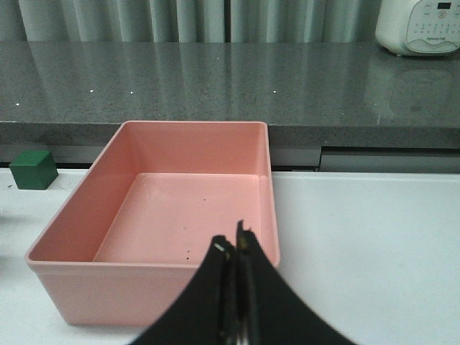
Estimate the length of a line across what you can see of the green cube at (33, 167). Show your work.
True span ≈ 6.7 cm
Edges: (33, 150), (33, 189)
Span in the image = 189 − 150 = 39 px
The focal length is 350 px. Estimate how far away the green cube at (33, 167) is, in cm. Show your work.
Distance from the camera = focal length × true span ÷ span in the image = 350 × 6.7 ÷ 39 = 60.1 cm
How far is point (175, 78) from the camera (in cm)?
81.3
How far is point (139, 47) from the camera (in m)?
1.060
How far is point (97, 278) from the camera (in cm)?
33.5
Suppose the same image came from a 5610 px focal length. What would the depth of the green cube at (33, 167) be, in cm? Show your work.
Distance from the camera = focal length × true span ÷ span in the image = 5610 × 6.7 ÷ 39 = 963.8 cm
